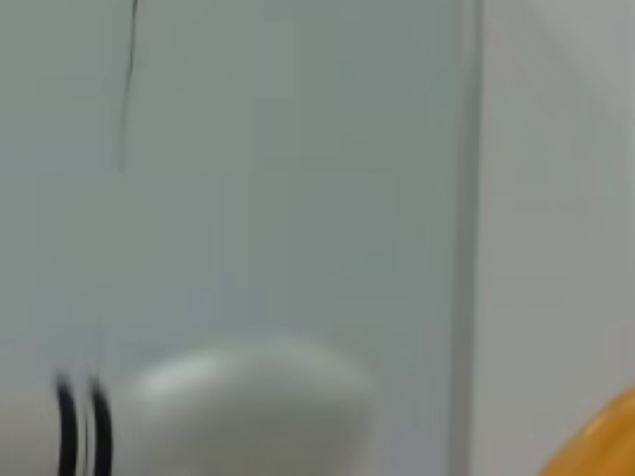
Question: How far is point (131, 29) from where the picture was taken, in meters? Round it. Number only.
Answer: 1.46

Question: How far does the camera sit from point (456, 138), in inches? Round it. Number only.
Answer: 58

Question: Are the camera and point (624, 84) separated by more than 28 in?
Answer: yes

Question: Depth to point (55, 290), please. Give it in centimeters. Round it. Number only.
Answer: 139

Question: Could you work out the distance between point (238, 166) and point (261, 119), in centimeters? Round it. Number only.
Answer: 6

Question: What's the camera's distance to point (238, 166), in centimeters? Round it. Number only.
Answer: 144

